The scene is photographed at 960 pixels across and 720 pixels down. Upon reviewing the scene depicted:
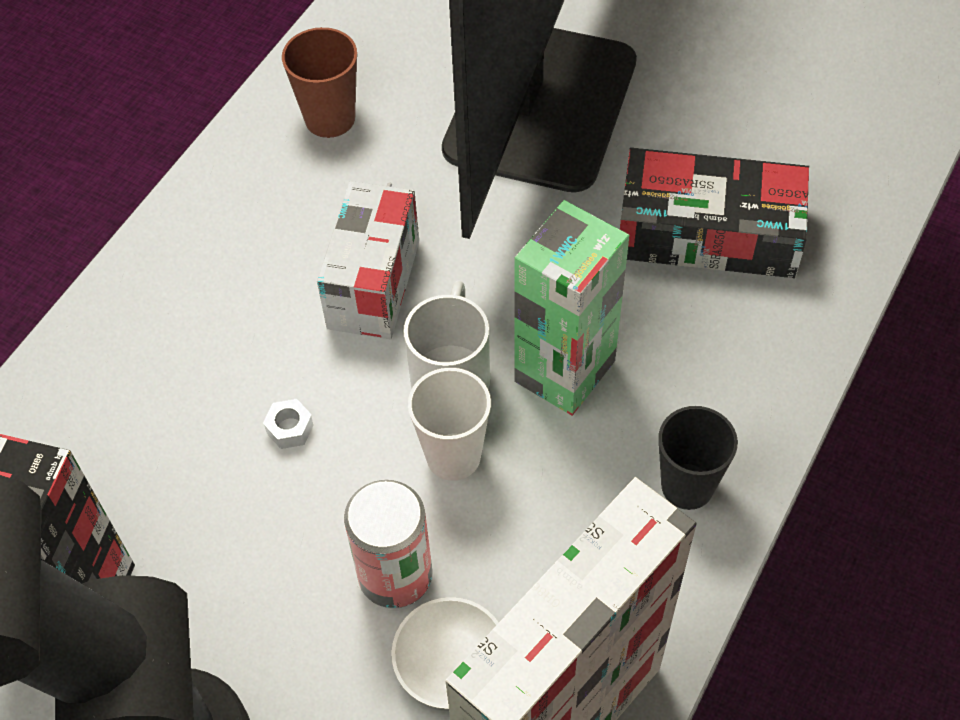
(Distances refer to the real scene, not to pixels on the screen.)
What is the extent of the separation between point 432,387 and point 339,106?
1.247 ft

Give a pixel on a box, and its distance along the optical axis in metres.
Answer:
(568, 306), 1.164 metres

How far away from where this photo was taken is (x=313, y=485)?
1274mm

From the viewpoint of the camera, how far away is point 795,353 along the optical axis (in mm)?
1339

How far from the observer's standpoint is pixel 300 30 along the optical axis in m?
1.586

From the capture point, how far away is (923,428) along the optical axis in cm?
207.2

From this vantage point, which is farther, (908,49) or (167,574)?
(908,49)

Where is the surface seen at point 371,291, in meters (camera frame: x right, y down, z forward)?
(-0.101, -0.064, 1.292)

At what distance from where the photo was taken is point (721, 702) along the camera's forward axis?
185.6cm

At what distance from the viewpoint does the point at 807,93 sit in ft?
4.979

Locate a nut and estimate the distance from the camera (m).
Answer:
[283, 414], 1.303 m

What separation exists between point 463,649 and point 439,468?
166mm

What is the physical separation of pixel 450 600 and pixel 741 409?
1.105ft

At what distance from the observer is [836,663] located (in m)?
1.881

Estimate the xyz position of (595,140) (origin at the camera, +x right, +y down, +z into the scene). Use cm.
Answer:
(12.3, -23.3, 147.5)

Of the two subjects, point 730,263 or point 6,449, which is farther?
point 730,263

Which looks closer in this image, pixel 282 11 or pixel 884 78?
pixel 884 78

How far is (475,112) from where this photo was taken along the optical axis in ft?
3.942

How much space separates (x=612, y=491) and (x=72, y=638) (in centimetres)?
54.6
